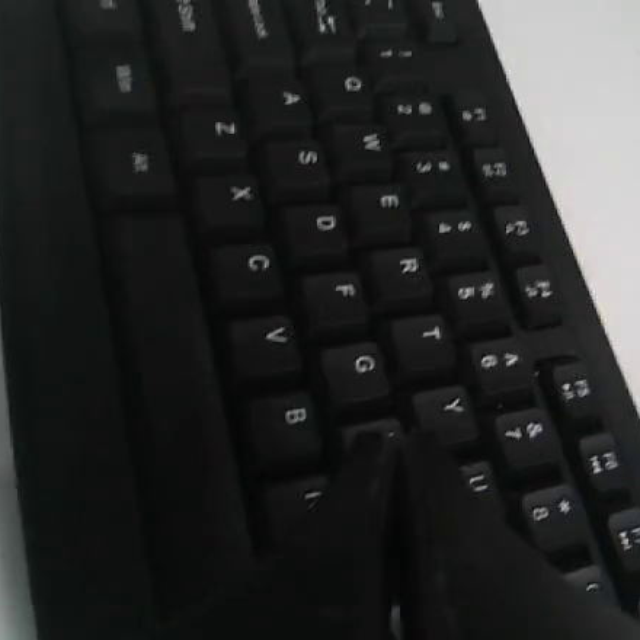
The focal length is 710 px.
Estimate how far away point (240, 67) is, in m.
0.186
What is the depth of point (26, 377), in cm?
14.5
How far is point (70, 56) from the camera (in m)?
0.172
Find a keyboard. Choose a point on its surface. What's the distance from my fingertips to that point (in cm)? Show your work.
Where the fingertips would meet: at (396, 520), depth ≈ 12.0 cm
Keyboard: at (282, 240), depth ≈ 17.0 cm
Forward = object depth − fingertip depth = 17.0 − 12.0 = 5.0 cm
Right of the fingertips ≈ -2.6 cm
Down from the fingertips ≈ -5.2 cm
Straight-line distance = √(forward² + right² + down²) = √(5.0² + (-2.6)² + (-5.2)²) = 7.7 cm
